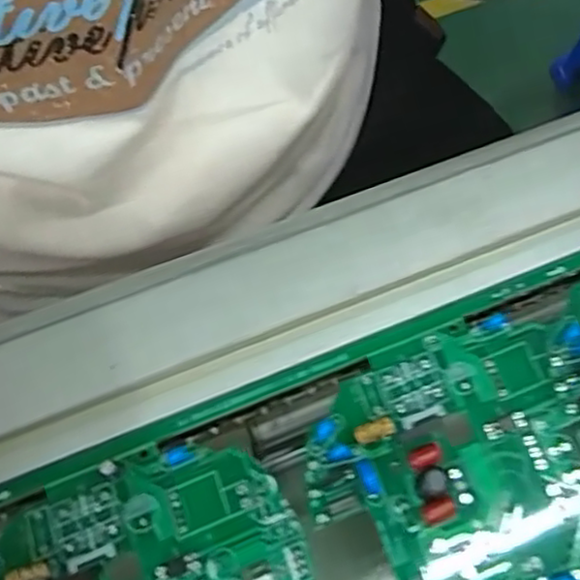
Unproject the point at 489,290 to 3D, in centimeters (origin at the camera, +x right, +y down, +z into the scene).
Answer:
(6.8, 0.0, 22.1)

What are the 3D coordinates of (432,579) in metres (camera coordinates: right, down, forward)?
(0.042, 0.082, 0.196)

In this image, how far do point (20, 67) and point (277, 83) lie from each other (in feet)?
0.30

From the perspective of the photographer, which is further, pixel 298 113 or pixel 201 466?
pixel 298 113

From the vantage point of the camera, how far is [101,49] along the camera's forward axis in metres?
0.21

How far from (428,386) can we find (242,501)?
6.6 cm

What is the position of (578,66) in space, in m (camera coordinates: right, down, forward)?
(0.459, -0.355, 0.992)

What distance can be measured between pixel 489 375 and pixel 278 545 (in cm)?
8.2

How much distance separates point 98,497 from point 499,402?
0.13 metres

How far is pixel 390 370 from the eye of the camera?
218 mm

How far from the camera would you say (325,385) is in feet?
0.83

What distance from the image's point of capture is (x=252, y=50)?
249 millimetres

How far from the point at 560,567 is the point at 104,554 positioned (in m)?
0.13

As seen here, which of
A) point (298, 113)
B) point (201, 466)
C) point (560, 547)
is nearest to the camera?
point (560, 547)

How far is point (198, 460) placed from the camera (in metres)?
0.22

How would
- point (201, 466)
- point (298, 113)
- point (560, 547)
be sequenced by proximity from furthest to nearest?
point (298, 113) → point (201, 466) → point (560, 547)

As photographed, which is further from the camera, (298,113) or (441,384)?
(298,113)

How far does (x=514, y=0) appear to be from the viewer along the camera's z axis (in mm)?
1249

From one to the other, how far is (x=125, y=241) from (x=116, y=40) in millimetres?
99

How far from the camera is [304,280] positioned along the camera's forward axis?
218 mm

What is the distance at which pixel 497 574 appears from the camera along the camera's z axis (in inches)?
7.65

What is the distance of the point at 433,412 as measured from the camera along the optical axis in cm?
21.2
